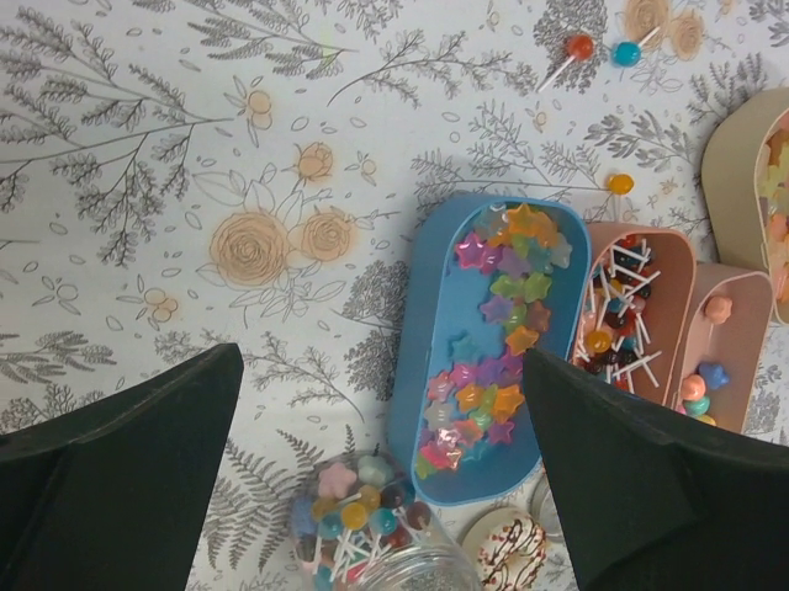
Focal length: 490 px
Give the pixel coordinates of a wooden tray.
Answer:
The camera can't see the wooden tray from here.
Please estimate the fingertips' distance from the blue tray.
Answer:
0.127 meters
